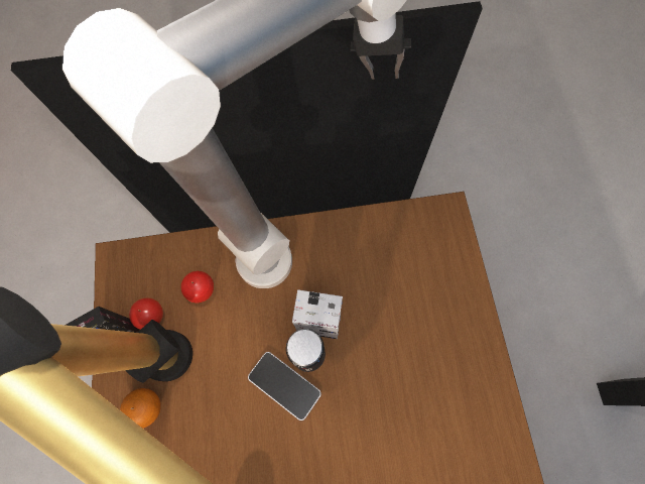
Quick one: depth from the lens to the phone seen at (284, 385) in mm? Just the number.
1003
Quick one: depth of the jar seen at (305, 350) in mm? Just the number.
888
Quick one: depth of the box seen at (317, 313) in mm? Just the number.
898
